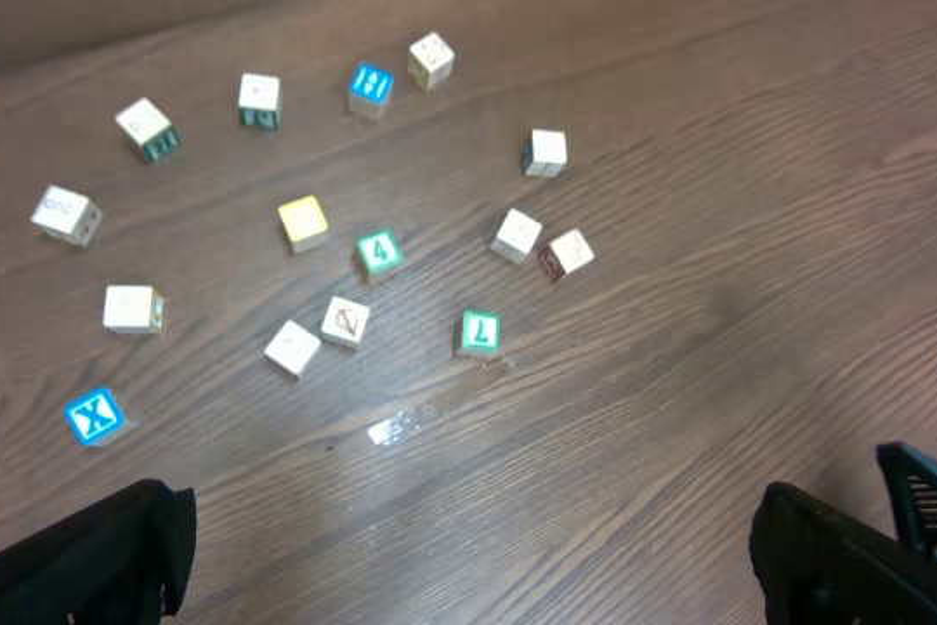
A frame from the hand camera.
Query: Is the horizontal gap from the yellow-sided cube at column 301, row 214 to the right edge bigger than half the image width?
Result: yes
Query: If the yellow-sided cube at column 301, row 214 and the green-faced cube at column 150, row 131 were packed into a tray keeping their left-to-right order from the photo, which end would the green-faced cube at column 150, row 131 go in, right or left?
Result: left
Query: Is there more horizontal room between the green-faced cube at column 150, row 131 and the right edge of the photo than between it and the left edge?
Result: yes
